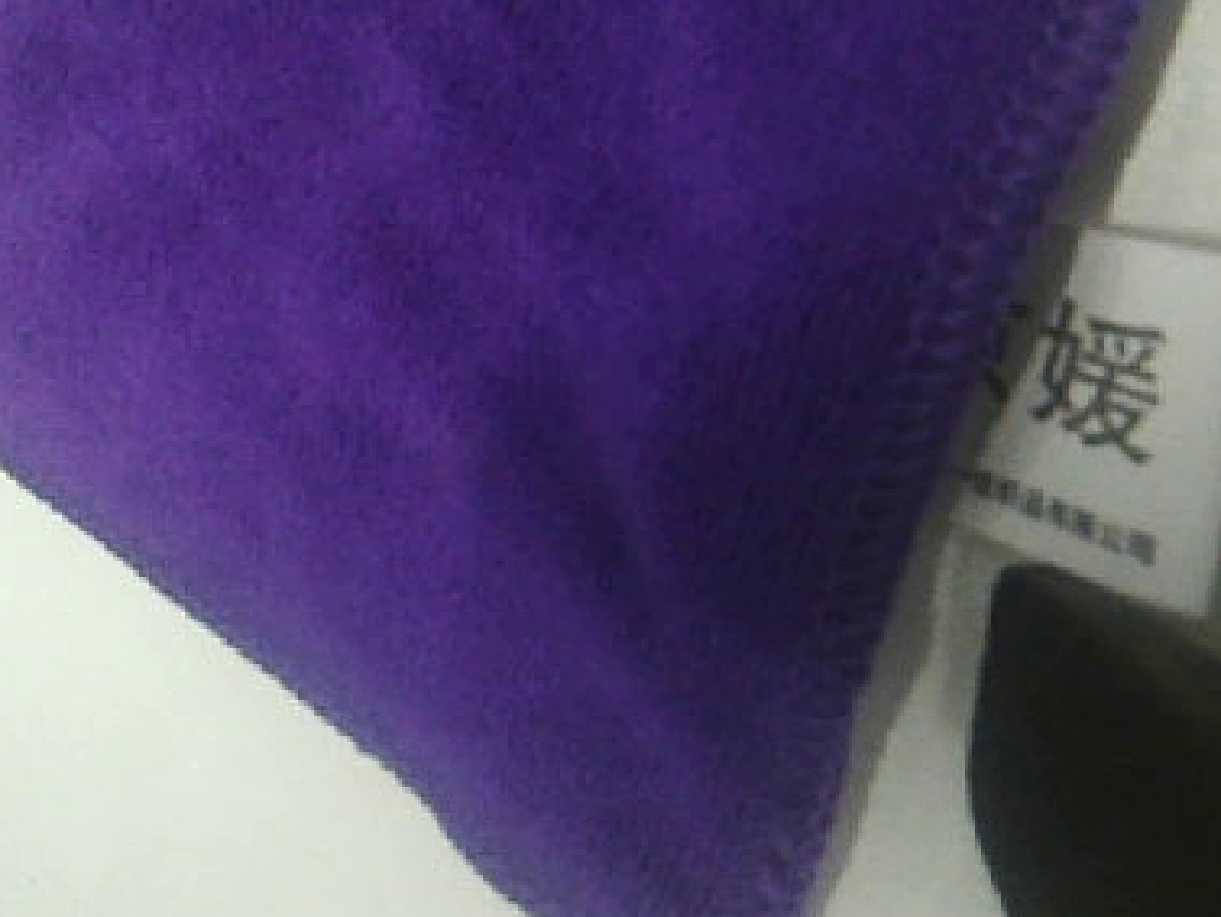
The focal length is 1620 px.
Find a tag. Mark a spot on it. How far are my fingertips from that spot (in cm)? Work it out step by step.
Where the fingertips would meet: at (433, 692), depth ~ 12.0 cm
Tag: at (1118, 377), depth ~ 11.3 cm
Ahead = object depth - fingertip depth = 11.3 - 12.0 = -0.7 cm
Right of the fingertips ~ 4.8 cm
Down from the fingertips ~ -2.4 cm
Total distance = sqrt(ahead**2 + right**2 + down**2) = sqrt((-0.7)**2 + 4.8**2 + (-2.4)**2) = 5.4 cm
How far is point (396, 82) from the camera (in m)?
0.155
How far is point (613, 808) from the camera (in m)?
0.146
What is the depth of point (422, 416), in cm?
15.7
